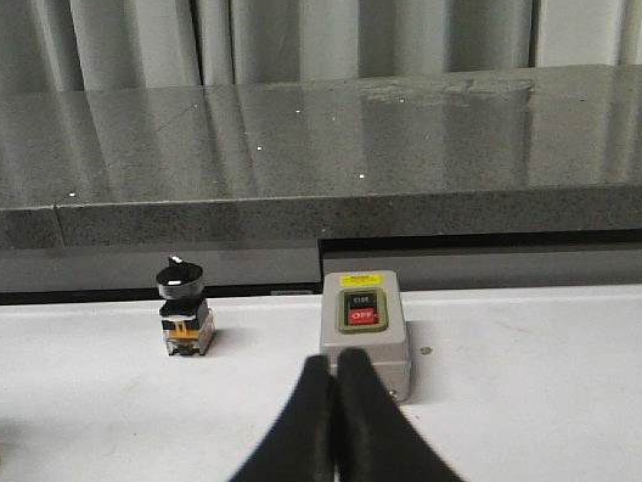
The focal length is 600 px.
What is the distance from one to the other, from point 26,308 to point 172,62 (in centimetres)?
64.5

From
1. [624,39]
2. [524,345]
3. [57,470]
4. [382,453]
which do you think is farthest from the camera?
[624,39]

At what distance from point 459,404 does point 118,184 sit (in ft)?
1.20

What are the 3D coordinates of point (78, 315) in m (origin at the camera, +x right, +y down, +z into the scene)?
(-0.216, 0.066, 0.540)

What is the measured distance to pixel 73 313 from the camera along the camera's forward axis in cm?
54.5

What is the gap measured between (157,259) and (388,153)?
25.1 centimetres

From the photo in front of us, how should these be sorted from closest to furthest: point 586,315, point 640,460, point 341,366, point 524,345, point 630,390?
point 341,366 < point 640,460 < point 630,390 < point 524,345 < point 586,315

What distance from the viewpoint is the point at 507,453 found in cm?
35.6

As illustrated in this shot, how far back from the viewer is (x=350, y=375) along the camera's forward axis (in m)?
0.10

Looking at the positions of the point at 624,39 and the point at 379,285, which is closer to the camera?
the point at 379,285

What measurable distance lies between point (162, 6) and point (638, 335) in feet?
2.98

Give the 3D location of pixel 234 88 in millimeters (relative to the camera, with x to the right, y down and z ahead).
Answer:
(-152, -267, 1048)

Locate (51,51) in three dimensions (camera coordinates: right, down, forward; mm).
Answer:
(-486, -341, 1094)

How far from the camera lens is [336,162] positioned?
59.5 cm

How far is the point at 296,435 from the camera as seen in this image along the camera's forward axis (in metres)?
0.08

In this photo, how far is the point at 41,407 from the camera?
42.7cm

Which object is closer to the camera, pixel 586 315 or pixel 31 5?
pixel 586 315

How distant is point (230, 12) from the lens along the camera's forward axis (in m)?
1.05

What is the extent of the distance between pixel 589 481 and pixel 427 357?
14.1cm

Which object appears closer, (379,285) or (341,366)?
(341,366)

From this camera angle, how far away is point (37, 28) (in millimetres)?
1094

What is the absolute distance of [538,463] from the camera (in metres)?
0.35

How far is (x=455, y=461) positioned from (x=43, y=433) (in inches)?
10.45
